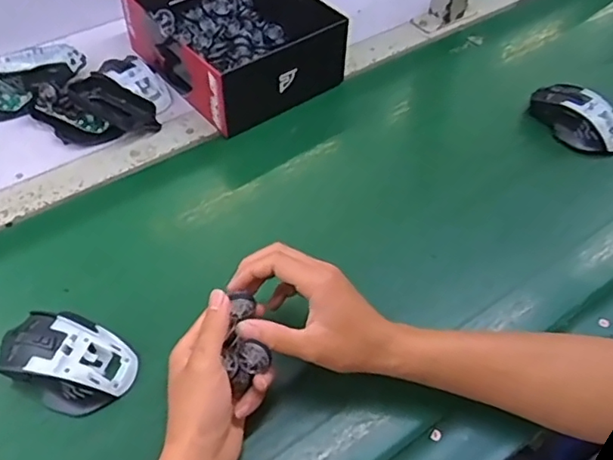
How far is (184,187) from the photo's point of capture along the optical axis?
63.3 centimetres

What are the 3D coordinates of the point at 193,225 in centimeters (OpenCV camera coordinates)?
(-12.4, -0.5, 62.2)

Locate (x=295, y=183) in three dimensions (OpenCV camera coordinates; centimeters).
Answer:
(-1.2, -5.3, 65.6)

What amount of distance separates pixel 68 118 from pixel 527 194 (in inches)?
21.33

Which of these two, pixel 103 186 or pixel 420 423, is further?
pixel 103 186

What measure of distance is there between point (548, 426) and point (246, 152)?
0.417 meters

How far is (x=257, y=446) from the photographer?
0.452 meters

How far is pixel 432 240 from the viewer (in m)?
0.655

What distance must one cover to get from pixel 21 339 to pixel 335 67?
1.529ft

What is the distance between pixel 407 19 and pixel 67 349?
65.3 cm

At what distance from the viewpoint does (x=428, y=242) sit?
0.652 meters

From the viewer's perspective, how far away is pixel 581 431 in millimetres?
449

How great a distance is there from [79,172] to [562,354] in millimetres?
508

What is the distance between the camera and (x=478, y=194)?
0.682m

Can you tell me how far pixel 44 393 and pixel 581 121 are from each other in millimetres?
629

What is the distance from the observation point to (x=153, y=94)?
0.696m

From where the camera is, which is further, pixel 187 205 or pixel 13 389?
pixel 187 205

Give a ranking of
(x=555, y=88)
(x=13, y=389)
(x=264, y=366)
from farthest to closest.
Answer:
(x=555, y=88) > (x=13, y=389) > (x=264, y=366)

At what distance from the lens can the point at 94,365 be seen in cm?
46.9

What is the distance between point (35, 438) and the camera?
44.3 centimetres

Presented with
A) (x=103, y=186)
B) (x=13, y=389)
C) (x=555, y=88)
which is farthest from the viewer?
(x=555, y=88)

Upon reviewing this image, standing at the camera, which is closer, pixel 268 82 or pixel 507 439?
pixel 507 439

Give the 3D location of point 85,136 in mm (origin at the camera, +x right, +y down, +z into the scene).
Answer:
(-257, -108, 653)
